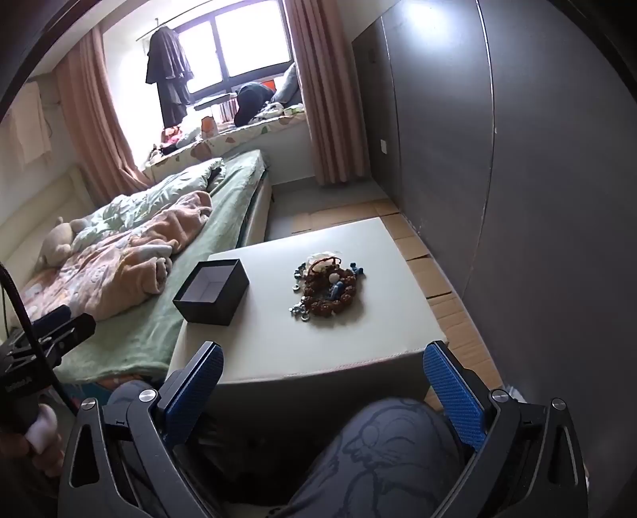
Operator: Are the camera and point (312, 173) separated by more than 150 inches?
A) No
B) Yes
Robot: A
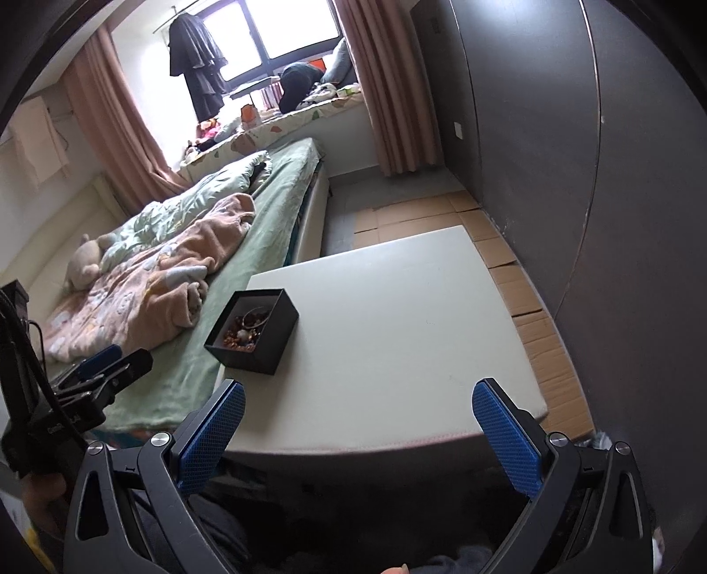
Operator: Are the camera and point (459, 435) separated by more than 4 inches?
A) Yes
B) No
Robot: A
